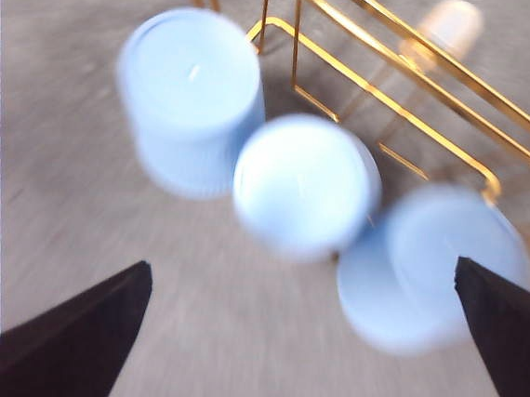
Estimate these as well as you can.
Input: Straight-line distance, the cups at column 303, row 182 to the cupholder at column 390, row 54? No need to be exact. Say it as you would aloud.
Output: six centimetres
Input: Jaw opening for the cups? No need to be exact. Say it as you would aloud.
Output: six centimetres
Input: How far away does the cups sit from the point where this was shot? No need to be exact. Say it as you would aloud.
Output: seventeen centimetres
